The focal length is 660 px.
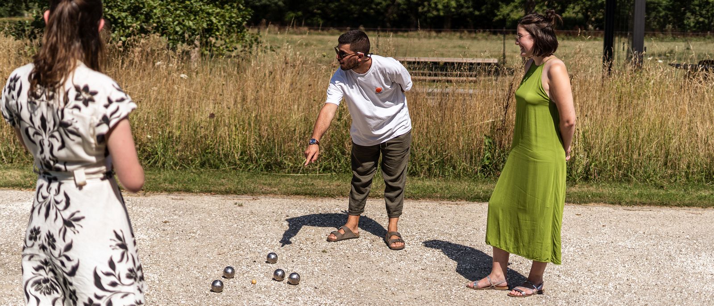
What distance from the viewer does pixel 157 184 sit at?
6.72 meters

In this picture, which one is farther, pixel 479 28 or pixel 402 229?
pixel 479 28

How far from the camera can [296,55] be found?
8.34 meters

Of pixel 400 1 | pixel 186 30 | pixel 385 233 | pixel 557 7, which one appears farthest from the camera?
pixel 400 1

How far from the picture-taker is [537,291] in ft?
13.8

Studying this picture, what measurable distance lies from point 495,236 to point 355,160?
1.37 metres

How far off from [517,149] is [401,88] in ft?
3.85

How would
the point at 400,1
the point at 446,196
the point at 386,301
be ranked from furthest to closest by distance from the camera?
the point at 400,1
the point at 446,196
the point at 386,301

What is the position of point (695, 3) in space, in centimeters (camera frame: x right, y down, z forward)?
(552, -244, 1072)

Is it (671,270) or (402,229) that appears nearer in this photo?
(671,270)

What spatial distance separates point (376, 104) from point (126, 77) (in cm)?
474

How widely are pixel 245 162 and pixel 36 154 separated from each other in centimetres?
534

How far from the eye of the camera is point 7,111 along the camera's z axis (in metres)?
2.36

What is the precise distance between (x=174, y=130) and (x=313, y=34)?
4537mm

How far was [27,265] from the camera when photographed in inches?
97.0

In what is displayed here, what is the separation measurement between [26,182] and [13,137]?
1.44 metres

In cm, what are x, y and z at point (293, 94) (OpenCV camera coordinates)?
(-76, -70, 789)

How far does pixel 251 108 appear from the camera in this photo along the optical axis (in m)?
7.79

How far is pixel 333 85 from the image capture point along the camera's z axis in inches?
188

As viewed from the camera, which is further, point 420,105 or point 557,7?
point 557,7

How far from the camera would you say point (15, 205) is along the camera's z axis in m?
5.94

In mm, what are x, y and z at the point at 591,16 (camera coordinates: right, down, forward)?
(10817, -6289, 30344)

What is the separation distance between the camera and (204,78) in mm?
8414
